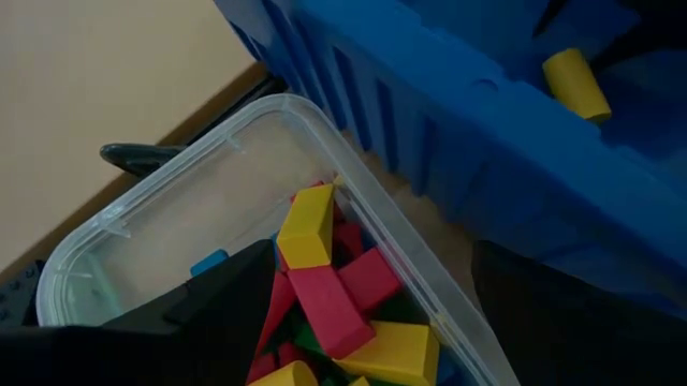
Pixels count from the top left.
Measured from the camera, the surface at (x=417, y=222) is 29.8 cm away.
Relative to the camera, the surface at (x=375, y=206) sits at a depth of 16.3 cm.
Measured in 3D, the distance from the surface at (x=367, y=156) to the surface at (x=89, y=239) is 21.6 cm.
